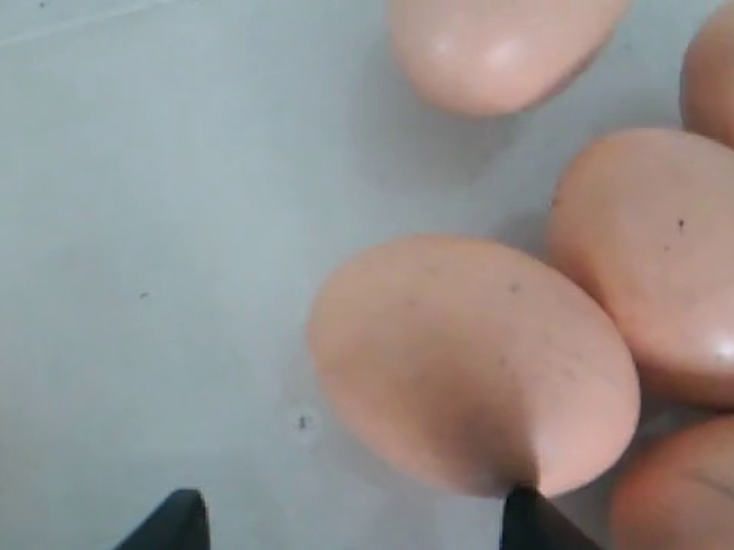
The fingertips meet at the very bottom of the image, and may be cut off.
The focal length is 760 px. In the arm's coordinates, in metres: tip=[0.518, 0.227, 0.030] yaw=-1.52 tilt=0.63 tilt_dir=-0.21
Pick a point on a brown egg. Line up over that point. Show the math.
Brown egg: pixel (470, 363)
Spot straight below the gripper: (332, 540)
Offset right in the picture ≈ 0.012 m
Offset up in the picture ≈ 0.026 m
Picture right, in the arm's axes = (cos(yaw), sin(yaw)) = (cos(-1.52), sin(-1.52)) = (0.051, -0.999)
Picture up, in the arm's axes = (-sin(yaw), cos(yaw)) = (0.999, 0.051)
Move = offset right · picture right + offset up · picture up = 0.012 · (0.051, -0.999) + 0.026 · (0.999, 0.051) = (0.027, -0.011) m
New position = tip + move = (0.518, 0.227) + (0.027, -0.011) = (0.545, 0.216) m
Length of the move = √(0.027² + (-0.011)²) = 0.029 m
Lined up before the move (within 0.02 m)? 0.029 ≥ 0.02, so no
